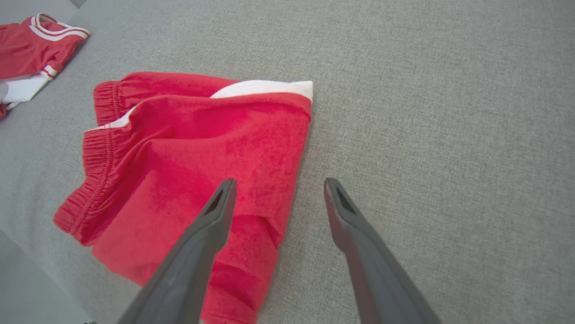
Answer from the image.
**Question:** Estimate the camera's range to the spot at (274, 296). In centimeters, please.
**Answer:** Looks like 14.0 cm.

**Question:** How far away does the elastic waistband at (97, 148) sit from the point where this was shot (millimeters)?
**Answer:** 145 mm or so.

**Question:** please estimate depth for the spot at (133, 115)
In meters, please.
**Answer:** It's 0.151 m away.

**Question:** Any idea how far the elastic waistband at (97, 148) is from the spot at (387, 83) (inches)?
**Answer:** It comes to 8.3 in.

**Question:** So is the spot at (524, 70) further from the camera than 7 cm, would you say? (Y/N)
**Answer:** Y

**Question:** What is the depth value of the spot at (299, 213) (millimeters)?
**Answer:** About 149 mm from the camera.

